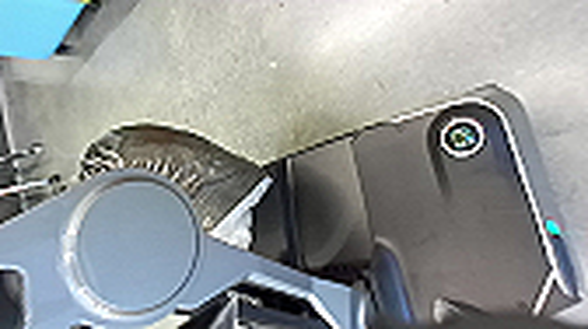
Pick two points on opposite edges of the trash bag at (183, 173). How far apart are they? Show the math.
True size ~ 23.5 cm
Edges: (98, 142), (242, 196)
Apparent size = sqrt((242 - 98)**2 + (196 - 142)**2) = 154 px
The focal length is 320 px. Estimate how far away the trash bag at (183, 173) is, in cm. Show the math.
Distance = focal length * true size / apparent size = 320 * 23.5 / 154 = 48.8 cm
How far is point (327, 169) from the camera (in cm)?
64.1
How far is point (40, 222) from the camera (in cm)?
24.0
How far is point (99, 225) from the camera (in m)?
0.24
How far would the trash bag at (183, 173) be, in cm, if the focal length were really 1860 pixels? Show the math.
Distance = focal length * true size / apparent size = 1860 * 23.5 / 154 = 283.8 cm
